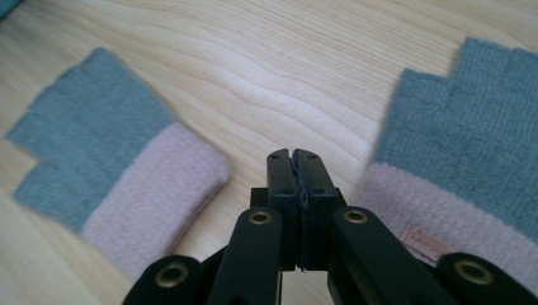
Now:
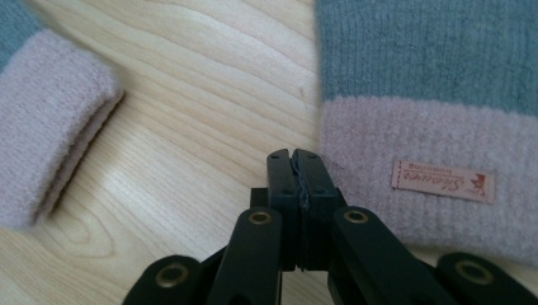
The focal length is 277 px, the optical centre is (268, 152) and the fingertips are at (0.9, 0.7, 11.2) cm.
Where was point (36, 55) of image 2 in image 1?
[169, 143]
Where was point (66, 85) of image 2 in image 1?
[192, 170]
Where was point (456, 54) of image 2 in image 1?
[482, 168]
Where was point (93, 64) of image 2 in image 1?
[211, 154]
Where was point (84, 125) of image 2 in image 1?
[200, 202]
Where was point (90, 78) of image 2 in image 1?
[211, 166]
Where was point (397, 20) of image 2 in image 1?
[448, 128]
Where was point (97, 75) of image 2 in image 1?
[215, 164]
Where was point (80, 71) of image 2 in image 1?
[203, 160]
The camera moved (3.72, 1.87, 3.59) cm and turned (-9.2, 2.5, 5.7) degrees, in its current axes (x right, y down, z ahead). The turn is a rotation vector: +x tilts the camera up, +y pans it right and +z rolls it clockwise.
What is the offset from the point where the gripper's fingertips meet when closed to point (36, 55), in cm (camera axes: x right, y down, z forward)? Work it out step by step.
Match in image 1: (169, 143)
Lens distortion: small
With the camera's turn undone = (169, 143) rotated by (9.2, -2.5, -5.7) degrees = (151, 108)
Parallax in x = 151 - 36 = 115 px
Pixels from centre = 151 - 268 = -117 px
Depth = (focal length * move right - pixels from centre * move ahead) / parallax = (277 * 3.72 - (-117) * 3.59) / 115 = (1030.44 - (-420.03)) / 115 = 1450.47 / 115 = 12.6 cm
Right of the camera ~ -10.7 cm
Down from the camera ~ -4.5 cm
From the fingertips = (right, down, depth) - fingertips = (-10.7, -4.5, 12.6) - (0.9, 0.7, 11.2) = (-11.6, -5.2, 1.4) cm
If I closed now, would that point be between the fingertips? no
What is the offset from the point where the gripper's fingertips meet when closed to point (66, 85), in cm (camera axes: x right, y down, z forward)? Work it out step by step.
Match in image 1: (192, 170)
Lens distortion: small
With the camera's turn undone = (192, 170) rotated by (9.2, -2.5, -5.7) degrees = (179, 134)
Parallax in x = 179 - 66 = 113 px
Pixels from centre = 179 - 268 = -89 px
Depth = (focal length * move right - pixels from centre * move ahead) / parallax = (277 * 3.72 - (-89) * 3.59) / 113 = (1030.44 - (-319.51)) / 113 = 1349.95 / 113 = 11.9 cm
Right of the camera = (x - centre x) * depth / focal length = (66 - 268) * 11.9 / 277 = -8.7 cm
Down from the camera = (y - centre y) * depth / focal length = (85 - 152) * 11.9 / 277 = -2.9 cm
From the fingertips = (right, down, depth) - fingertips = (-8.7, -2.9, 11.9) - (0.9, 0.7, 11.2) = (-9.6, -3.6, 0.7) cm
If I closed now, would that point be between the fingertips? no
